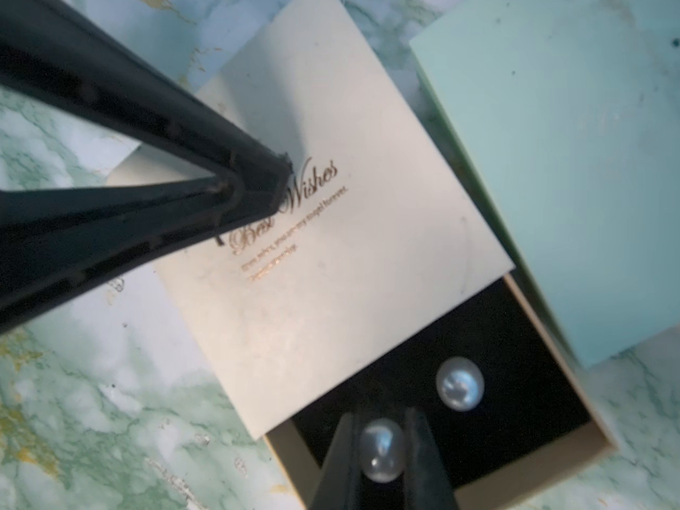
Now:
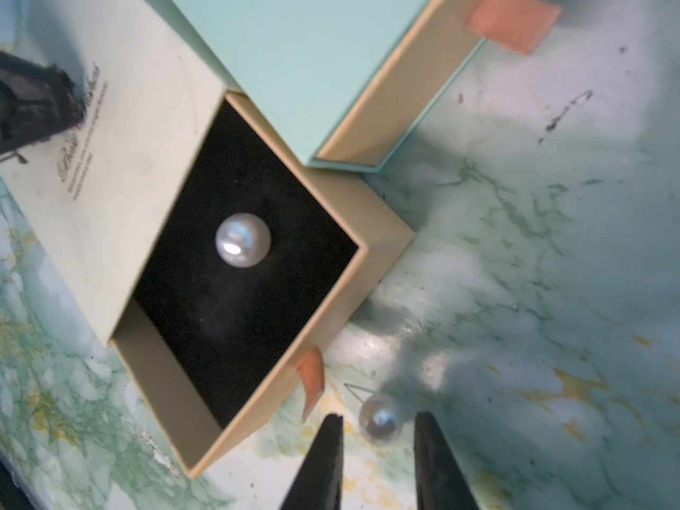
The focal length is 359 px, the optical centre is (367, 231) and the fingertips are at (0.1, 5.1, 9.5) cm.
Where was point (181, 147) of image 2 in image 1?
[439, 297]
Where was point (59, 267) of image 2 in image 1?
[200, 337]
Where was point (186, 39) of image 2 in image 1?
[478, 207]
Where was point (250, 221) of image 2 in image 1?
[474, 373]
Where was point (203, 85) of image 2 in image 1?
[487, 257]
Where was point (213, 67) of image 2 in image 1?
[503, 245]
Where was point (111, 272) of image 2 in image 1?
[292, 372]
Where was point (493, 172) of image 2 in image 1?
[647, 361]
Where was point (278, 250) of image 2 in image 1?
[484, 397]
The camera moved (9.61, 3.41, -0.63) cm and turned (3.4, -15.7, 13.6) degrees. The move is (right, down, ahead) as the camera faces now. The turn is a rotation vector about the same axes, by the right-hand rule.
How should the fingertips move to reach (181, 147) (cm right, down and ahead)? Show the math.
Same point in image 1: (439, 297)
Lens distortion: small
Corrected for the turn = (439, 297) rotated by (-3.4, 15.7, -13.6) degrees = (570, 294)
Shift in x = 570 - 181 = 389 px
Pixels from centre = 570 - 367 = 203 px
Depth = (focal length × move right - pixels from centre × move ahead) / shift = (359 × 9.61 - 203 × (-0.63)) / 389 = (3449.99 - (-127.89)) / 389 = 3577.88 / 389 = 9.2 cm
Right of the camera ≈ -4.8 cm
Down from the camera ≈ -2.0 cm
From the fingertips = (right, down, depth) - fingertips = (-4.8, -2.0, 9.2) - (0.1, 5.1, 9.5) = (-4.9, -7.1, -0.3) cm
Between the fingers? no
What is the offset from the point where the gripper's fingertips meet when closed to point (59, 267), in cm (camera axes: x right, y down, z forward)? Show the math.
Same point in image 1: (200, 337)
Lens distortion: small
Corrected for the turn = (200, 337) rotated by (-3.4, 15.7, -13.6) degrees = (335, 375)
Shift in x = 335 - 59 = 276 px
Pixels from centre = 335 - 367 = -32 px
Depth = (focal length × move right - pixels from centre × move ahead) / shift = (359 × 9.61 - (-32) × (-0.63)) / 276 = (3449.99 - 20.16) / 276 = 3429.83 / 276 = 12.4 cm
Right of the camera = (x - centre x) × depth / focal length = (59 - 367) × 12.4 / 359 = -10.6 cm
Down from the camera = (y - centre y) × depth / focal length = (267 - 231) × 12.4 / 359 = 1.2 cm
From the fingertips = (right, down, depth) - fingertips = (-10.6, 1.2, 12.4) - (0.1, 5.1, 9.5) = (-10.7, -3.9, 2.9) cm
Between the fingers? no
